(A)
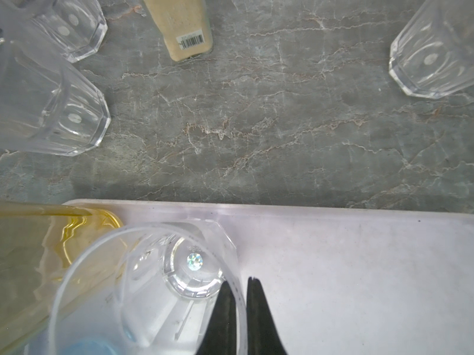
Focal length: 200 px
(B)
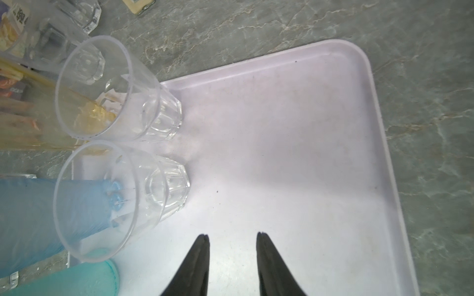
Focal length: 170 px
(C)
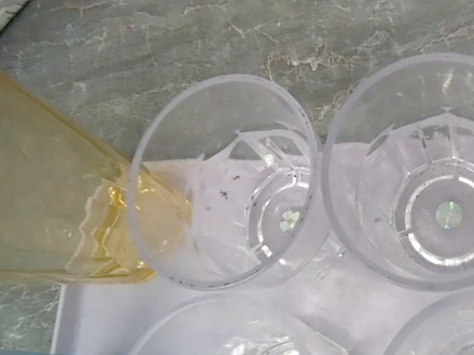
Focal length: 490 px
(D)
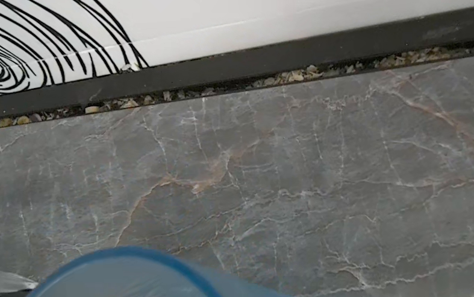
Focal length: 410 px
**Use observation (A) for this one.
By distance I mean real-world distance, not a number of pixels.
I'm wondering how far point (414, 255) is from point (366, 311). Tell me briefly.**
The estimated distance from point (414, 255) to point (366, 311) is 5.9 cm.

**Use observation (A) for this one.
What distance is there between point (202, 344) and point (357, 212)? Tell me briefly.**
The straight-line distance between point (202, 344) and point (357, 212) is 15.3 cm.

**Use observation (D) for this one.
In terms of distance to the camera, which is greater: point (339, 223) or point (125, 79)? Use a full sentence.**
When point (339, 223) and point (125, 79) are compared by camera distance, the farther is point (125, 79).

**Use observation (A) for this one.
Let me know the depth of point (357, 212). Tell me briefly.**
The camera is separated from point (357, 212) by 16.4 cm.

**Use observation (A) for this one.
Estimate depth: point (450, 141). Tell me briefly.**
Point (450, 141) is at a depth of 17.2 cm.

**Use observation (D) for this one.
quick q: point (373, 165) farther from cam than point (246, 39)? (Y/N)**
N

